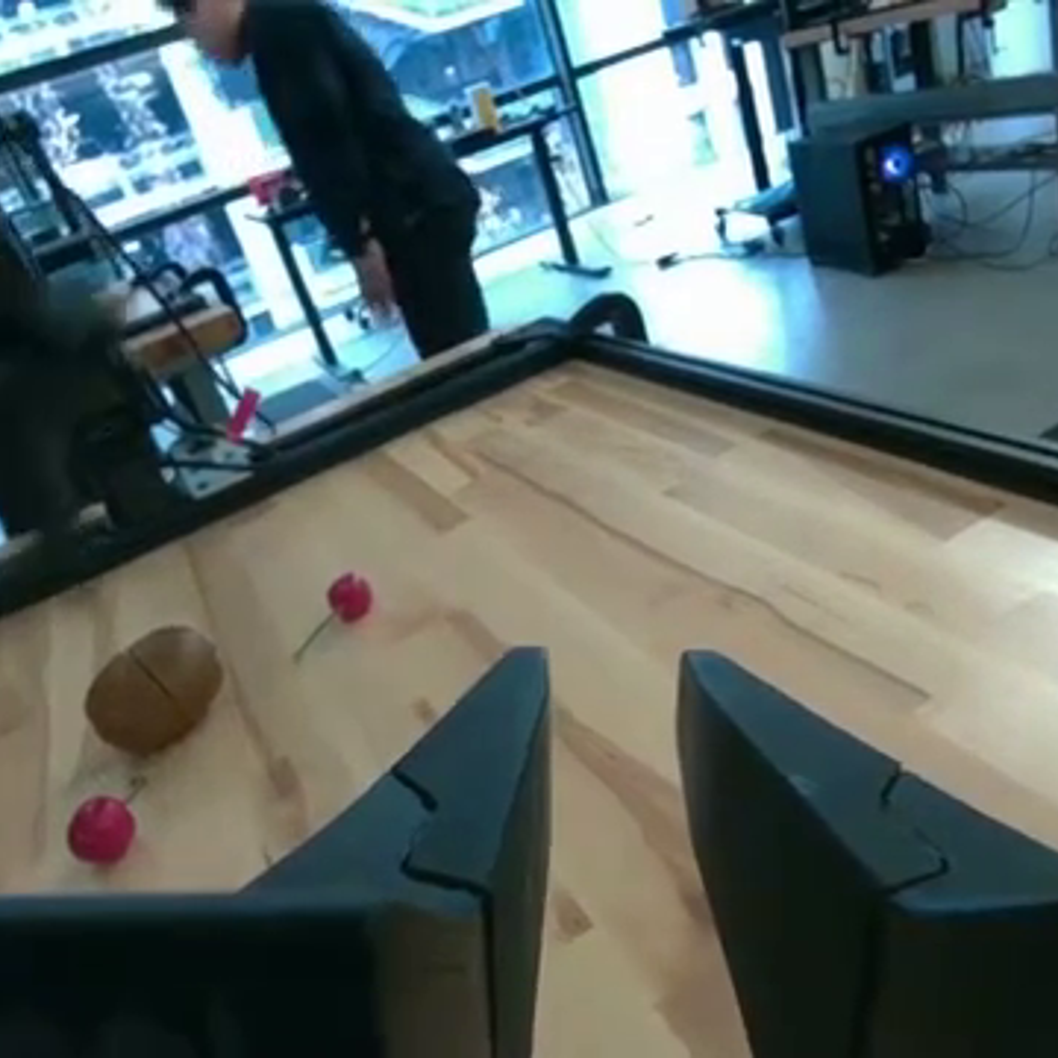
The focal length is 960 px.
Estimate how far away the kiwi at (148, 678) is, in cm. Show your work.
True size: about 5.1 cm
Opposite edges: (127, 649), (187, 732)
Size in the image = sqrt((187 - 127)^2 + (732 - 649)^2) = 102 px
Distance from the camera = focal length * true size / size in the image = 960 * 5.1 / 102 = 48.0 cm
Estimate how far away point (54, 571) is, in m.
0.704
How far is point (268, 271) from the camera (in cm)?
414.8
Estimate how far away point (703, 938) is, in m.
0.288
